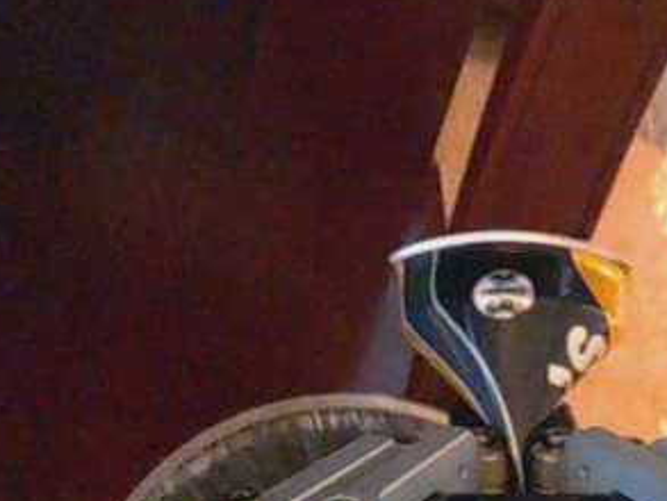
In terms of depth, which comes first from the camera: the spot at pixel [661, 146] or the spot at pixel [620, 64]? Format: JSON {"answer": "spot at pixel [620, 64]"}
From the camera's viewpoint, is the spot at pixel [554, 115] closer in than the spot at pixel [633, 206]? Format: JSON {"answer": true}
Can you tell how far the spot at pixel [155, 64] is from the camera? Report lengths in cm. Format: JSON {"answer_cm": 76.3}
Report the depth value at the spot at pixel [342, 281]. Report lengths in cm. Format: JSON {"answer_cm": 75.6}
